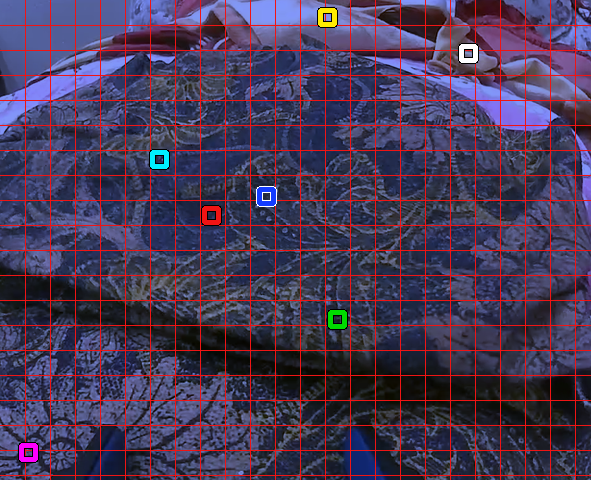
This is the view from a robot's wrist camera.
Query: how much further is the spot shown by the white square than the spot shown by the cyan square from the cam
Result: 12.7 cm.
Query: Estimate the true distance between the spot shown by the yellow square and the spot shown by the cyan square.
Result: 24.8 cm.
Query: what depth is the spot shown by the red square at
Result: 17.9 cm.
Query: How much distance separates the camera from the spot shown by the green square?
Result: 12.5 cm.
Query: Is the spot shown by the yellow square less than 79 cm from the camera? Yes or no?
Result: Yes.
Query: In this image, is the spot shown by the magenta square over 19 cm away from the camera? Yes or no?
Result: No.
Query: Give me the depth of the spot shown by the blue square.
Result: 18.7 cm.
